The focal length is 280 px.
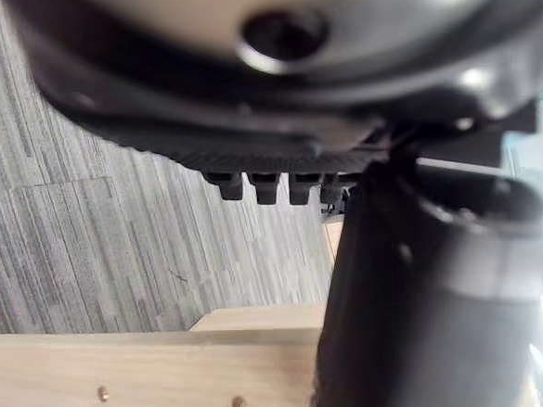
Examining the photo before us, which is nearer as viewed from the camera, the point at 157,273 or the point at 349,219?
the point at 349,219

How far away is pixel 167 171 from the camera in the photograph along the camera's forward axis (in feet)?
3.81

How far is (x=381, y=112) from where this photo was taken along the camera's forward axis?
0.163 ft

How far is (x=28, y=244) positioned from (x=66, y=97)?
845mm

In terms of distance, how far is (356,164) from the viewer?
66 mm

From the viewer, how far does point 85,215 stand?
827 mm

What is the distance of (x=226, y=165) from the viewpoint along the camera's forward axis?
0.09 m

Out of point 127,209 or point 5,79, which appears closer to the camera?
point 5,79

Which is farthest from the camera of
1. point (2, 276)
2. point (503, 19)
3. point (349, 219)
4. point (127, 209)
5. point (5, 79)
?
point (127, 209)

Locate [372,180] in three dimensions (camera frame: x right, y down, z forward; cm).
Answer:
(2.0, -0.5, 5.5)

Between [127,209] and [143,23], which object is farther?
[127,209]

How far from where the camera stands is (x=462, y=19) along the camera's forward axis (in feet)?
0.12

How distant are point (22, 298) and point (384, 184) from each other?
0.88m

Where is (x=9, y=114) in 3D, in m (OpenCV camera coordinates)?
(-0.641, -0.218, 0.706)

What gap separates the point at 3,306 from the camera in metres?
0.62

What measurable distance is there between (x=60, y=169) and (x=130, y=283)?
1.286 ft

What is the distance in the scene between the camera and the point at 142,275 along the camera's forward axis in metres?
0.96

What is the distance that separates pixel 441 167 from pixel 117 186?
103.8cm

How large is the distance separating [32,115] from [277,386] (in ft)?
3.10

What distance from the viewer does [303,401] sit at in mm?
107

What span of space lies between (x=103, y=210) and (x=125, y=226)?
0.09m

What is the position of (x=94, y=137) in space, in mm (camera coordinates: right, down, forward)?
(-550, -203, 894)

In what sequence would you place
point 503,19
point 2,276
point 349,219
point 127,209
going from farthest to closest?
point 127,209 → point 2,276 → point 349,219 → point 503,19
